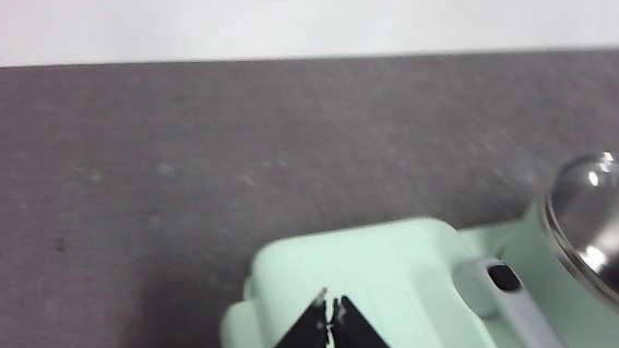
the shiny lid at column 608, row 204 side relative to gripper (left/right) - right
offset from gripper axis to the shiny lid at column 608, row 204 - 0.209 m to the right, then 0.068 m down
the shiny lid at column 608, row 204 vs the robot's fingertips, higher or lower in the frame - higher
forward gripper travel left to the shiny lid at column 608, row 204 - 0.246 m
